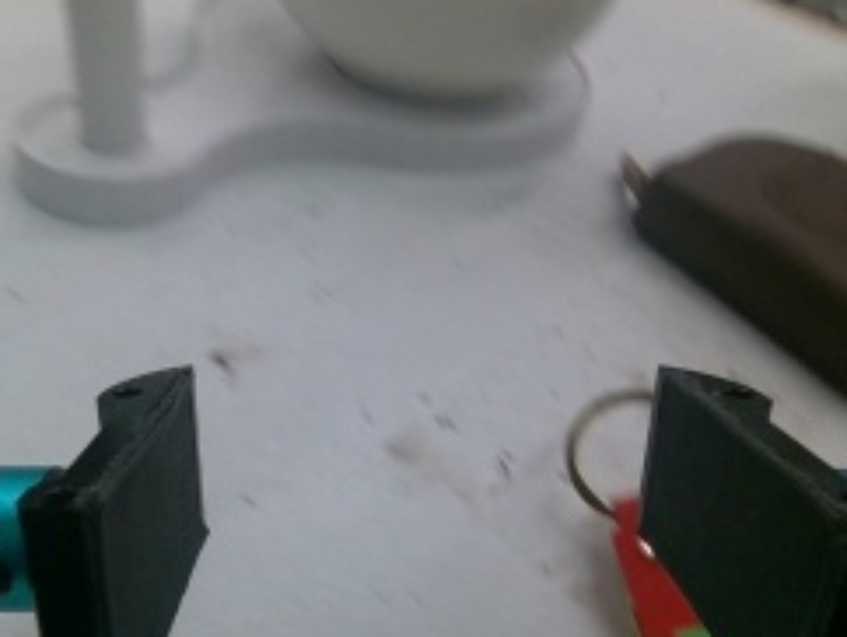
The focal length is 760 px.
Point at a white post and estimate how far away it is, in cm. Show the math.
Location: (117, 106)
Endpoints: (78, 76), (137, 72)
Apparent size = sqrt((137 - 78)^2 + (76 - 72)^2) = 59 px
Physical size ≈ 1.6 cm
Distance = focal length * physical size / apparent size = 760 * 1.6 / 59 = 20.6 cm
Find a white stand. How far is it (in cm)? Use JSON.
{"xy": [117, 162], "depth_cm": 22.3}
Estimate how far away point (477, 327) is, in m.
0.216
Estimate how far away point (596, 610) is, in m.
0.157
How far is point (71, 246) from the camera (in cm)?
21.4
